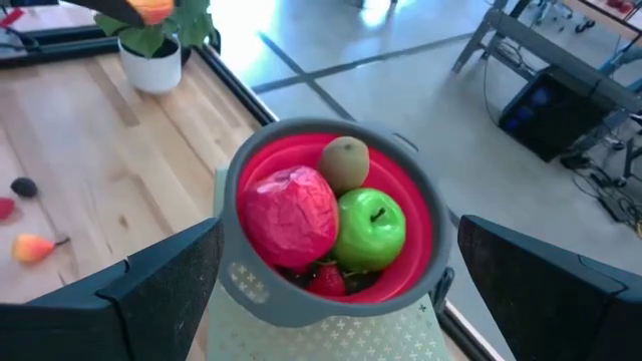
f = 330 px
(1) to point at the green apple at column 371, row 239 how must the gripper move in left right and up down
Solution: The alignment correction needed for the green apple at column 371, row 239 in the tool frame is 3 cm to the right and 9 cm down.
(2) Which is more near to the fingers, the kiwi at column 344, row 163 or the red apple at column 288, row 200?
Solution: Of the kiwi at column 344, row 163 and the red apple at column 288, row 200, the one the claw is nearest to is the red apple.
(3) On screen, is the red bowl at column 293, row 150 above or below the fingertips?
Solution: The red bowl at column 293, row 150 appears above the fingertips in the image.
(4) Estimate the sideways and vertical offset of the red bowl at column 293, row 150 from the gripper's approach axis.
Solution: Aligning the claw with the red bowl at column 293, row 150 in the gripper's frame takes 4 cm to the left and 4 cm down.
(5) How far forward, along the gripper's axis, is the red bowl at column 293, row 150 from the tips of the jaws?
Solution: In the gripper's forward direction, the gap from the tips to the red bowl at column 293, row 150 measures 23 cm.
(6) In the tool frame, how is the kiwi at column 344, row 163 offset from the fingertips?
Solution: Measured from the fingertips in the tool frame, the kiwi at column 344, row 163 lies 1 cm to the right, 4 cm down and 19 cm forward.
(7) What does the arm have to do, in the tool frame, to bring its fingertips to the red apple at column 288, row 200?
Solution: The hand-frame displacement from the fingertips to the red apple at column 288, row 200 is 3 cm to the left, 4 cm down and 12 cm forward.
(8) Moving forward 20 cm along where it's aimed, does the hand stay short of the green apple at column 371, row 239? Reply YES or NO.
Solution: NO
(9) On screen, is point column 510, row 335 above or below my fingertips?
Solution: Point column 510, row 335 appears below the fingertips in the shot.
